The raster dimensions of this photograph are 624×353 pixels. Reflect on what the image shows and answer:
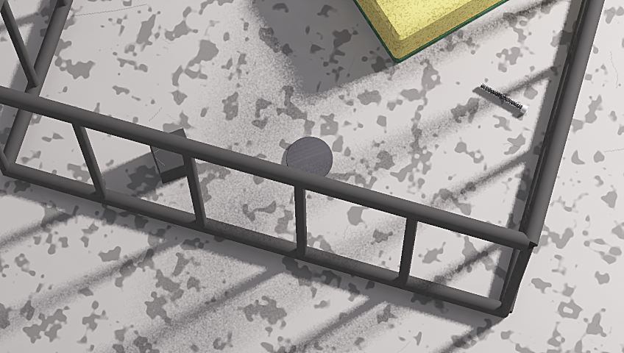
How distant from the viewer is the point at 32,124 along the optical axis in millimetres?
1045

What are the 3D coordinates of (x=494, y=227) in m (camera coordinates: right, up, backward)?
(0.080, -0.022, -0.889)

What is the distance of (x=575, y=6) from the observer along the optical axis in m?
1.063

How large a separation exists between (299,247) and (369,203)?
0.371 feet

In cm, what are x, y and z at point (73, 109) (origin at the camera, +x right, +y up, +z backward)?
(-10.6, 3.0, -90.6)

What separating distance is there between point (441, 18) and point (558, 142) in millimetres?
149

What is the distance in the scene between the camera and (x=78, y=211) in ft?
3.383

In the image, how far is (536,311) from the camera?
101.5 cm

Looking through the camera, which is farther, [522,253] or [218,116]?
[218,116]

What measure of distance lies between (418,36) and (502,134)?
0.221ft

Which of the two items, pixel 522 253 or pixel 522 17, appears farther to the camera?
pixel 522 17

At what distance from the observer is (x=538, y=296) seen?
1017mm

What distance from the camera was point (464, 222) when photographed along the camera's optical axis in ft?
2.918

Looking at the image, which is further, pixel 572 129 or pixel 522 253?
pixel 572 129

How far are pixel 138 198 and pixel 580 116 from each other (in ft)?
0.754

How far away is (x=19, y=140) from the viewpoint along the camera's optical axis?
40.72 inches

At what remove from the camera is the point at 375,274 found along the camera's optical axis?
39.82 inches
